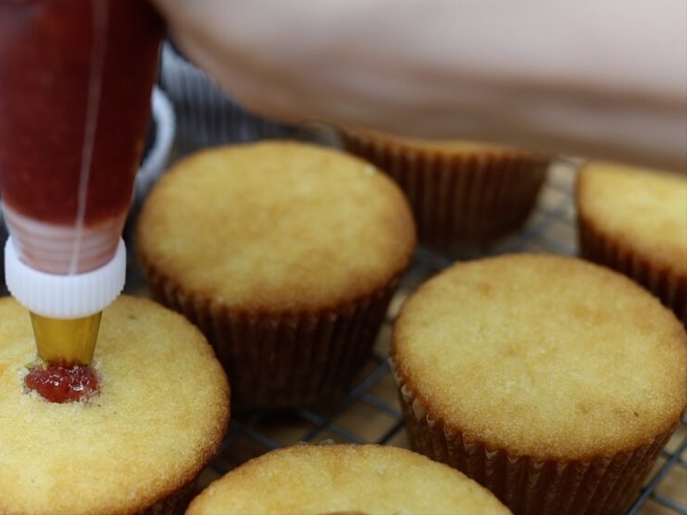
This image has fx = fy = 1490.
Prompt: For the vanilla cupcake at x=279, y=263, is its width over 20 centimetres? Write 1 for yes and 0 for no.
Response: 0

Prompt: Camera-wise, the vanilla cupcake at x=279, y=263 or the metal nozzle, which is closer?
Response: The metal nozzle.

